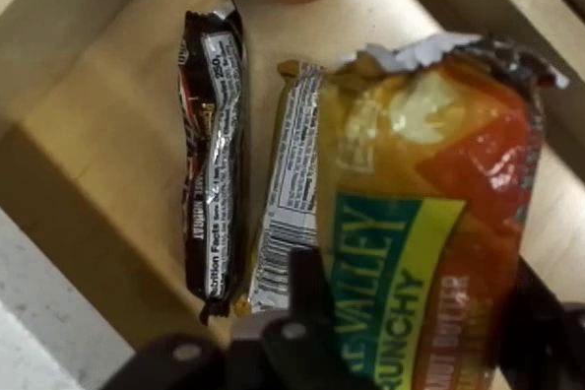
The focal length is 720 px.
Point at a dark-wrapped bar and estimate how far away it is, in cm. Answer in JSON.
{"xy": [212, 154], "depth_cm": 30.3}
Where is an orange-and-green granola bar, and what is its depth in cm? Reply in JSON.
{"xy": [452, 154], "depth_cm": 12.8}
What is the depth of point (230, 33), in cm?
29.7
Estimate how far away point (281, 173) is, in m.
0.30
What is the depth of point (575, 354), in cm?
11.3
